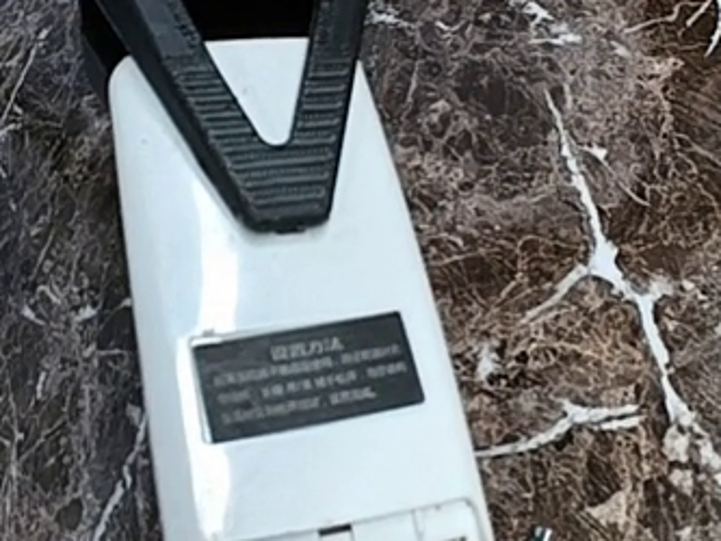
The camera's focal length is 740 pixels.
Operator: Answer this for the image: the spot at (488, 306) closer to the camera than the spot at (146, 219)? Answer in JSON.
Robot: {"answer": false}
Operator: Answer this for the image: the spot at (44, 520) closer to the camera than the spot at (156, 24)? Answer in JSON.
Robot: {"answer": false}
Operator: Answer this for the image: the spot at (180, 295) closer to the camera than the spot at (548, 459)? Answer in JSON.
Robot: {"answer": true}
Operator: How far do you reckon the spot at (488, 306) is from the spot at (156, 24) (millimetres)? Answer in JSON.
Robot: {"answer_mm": 217}
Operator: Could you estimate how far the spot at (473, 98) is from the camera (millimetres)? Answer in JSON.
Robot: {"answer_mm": 375}
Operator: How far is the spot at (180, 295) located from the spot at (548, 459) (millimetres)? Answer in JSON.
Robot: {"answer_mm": 199}
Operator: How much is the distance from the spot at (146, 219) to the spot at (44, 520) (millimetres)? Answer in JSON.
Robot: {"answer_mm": 268}
